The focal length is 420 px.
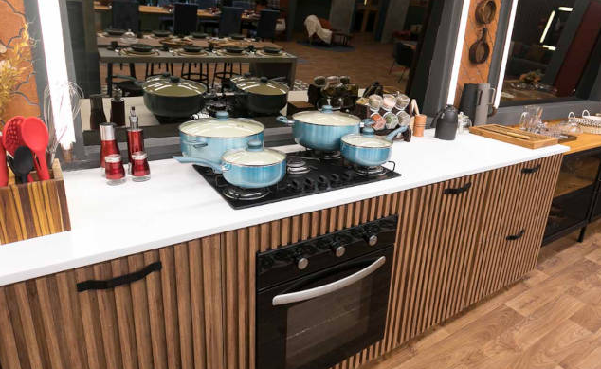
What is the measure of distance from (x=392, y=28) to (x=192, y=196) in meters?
1.47

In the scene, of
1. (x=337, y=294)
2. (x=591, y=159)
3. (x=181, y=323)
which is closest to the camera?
(x=181, y=323)

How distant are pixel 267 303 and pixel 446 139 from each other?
1403 millimetres

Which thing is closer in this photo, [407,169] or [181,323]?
[181,323]

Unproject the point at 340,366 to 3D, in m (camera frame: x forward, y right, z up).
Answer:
(1.76, 0.17, -0.76)

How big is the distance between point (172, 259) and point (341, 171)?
2.43ft

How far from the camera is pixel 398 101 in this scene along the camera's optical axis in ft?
7.27

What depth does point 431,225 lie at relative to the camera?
5.90 feet

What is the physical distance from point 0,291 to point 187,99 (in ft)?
3.29

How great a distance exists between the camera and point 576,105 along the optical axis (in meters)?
3.69

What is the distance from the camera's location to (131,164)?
1475 mm

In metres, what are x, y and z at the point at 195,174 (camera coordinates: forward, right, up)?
(1.57, -0.38, 0.04)

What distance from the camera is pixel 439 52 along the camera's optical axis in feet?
7.90

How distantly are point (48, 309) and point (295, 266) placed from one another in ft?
2.21

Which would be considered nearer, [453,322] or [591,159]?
[453,322]

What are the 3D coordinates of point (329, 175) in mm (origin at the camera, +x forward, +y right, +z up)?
(1597, 113, 37)

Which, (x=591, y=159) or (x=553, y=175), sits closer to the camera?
(x=553, y=175)

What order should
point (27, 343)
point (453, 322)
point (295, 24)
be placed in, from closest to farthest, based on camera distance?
point (27, 343) → point (295, 24) → point (453, 322)

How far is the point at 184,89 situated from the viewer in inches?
69.7

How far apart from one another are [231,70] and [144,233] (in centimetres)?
99

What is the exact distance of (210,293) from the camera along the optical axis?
1283mm

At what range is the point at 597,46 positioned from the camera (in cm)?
381

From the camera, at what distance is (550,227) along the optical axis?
2.78 metres
